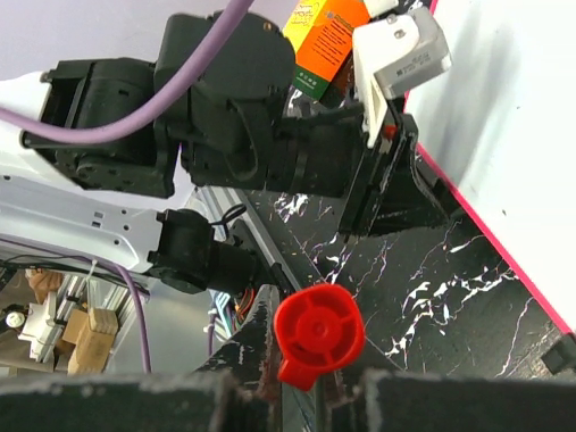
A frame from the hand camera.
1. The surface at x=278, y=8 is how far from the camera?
The depth is 724 mm.
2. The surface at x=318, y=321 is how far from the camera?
The depth is 80 mm.
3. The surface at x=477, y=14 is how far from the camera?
The depth is 282 mm.
